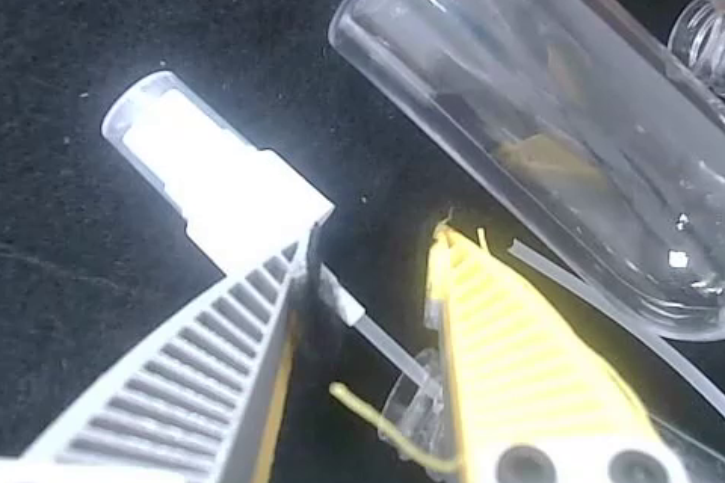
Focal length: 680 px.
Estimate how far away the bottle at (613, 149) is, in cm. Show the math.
Actual span ≈ 4.0 cm
Edges: (537, 231), (686, 71)
Apparent span = √((686 - 537)² + (231 - 71)²) = 219 px
Distance from the camera = focal length × actual span / apparent span = 680 × 4.0 / 219 = 12.4 cm
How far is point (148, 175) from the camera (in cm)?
13.4
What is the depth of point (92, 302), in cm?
13.6
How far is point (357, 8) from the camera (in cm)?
12.2
